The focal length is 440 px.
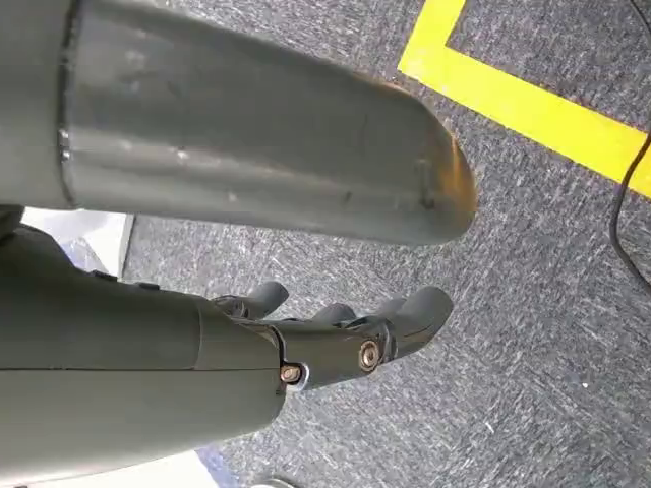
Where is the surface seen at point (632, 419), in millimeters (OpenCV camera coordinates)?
(375, 215, 529)

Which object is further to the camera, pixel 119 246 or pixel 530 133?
pixel 119 246

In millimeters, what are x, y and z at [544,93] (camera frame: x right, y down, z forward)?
(273, -189, 545)

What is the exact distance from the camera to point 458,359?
0.661 metres

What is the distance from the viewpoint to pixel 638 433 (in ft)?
1.727

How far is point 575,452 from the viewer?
57.4cm

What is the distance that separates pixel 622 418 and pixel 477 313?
8.32 inches

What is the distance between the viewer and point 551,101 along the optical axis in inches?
21.28

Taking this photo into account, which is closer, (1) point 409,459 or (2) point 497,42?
(2) point 497,42

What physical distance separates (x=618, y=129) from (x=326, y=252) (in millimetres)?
476

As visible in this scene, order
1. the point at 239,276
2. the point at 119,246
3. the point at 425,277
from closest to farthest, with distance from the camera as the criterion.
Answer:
the point at 425,277 < the point at 239,276 < the point at 119,246

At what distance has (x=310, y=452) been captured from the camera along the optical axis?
0.880 metres

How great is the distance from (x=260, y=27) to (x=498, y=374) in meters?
0.725

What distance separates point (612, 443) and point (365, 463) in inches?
16.21

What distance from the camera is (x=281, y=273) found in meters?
0.877

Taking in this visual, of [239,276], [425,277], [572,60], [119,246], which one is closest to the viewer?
[572,60]

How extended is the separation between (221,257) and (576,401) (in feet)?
2.373

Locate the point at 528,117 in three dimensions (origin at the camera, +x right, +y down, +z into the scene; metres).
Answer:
(0.260, -0.162, 0.561)

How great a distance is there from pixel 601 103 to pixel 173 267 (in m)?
0.953

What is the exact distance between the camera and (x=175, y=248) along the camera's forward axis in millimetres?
1090

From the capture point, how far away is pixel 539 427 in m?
0.598

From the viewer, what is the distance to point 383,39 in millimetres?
675

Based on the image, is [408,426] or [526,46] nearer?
[526,46]
